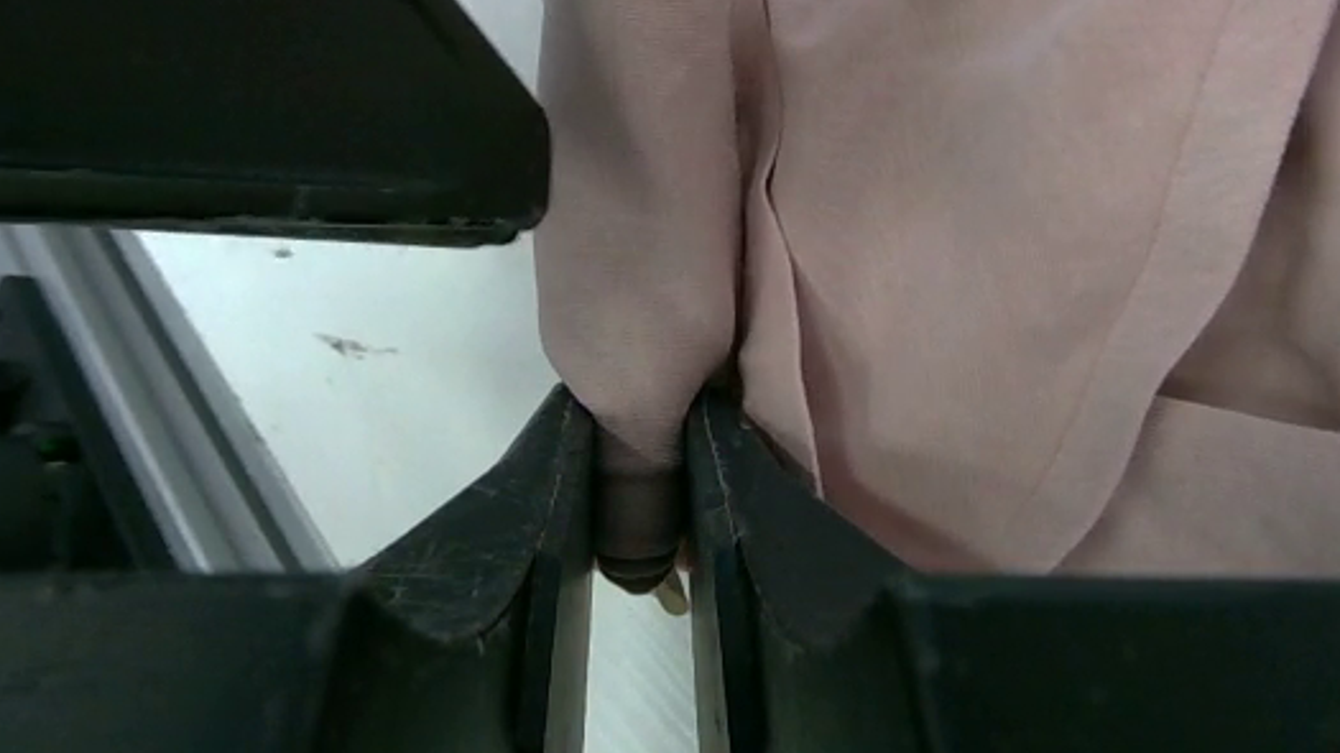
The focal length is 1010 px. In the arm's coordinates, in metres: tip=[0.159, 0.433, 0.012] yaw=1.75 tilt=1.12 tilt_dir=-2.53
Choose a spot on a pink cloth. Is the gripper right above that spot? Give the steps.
Pink cloth: pixel (1052, 195)
Where the gripper would land: (653, 392)
Offset right in the picture ≈ 0.061 m
Offset up in the picture ≈ 0.024 m
Picture right, in the arm's axes = (cos(yaw), sin(yaw)) = (cos(1.75), sin(1.75)) = (-0.178, 0.984)
Picture up, in the arm's axes = (-sin(yaw), cos(yaw)) = (-0.984, -0.178)
Move = offset right × picture right + offset up × picture up = 0.061 × (-0.178, 0.984) + 0.024 × (-0.984, -0.178) = (-0.034, 0.056) m
Target = tip + move = (0.159, 0.433) + (-0.034, 0.056) = (0.125, 0.489) m
Length of the move = √((-0.034)² + 0.056²) = 0.066 m
Lined up (within 0.02 m)? 0.066 ≥ 0.02, so no
